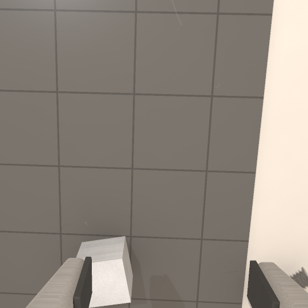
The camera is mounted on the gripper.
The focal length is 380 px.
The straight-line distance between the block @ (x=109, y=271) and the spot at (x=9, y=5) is 6.0 inches.
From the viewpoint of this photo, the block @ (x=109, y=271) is 8.0 inches away.
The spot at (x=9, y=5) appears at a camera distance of 7.7 inches.
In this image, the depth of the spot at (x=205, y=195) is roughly 8.7 inches.
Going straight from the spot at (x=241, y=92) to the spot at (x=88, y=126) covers 3.4 inches.
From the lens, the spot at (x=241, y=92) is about 8.2 inches away.
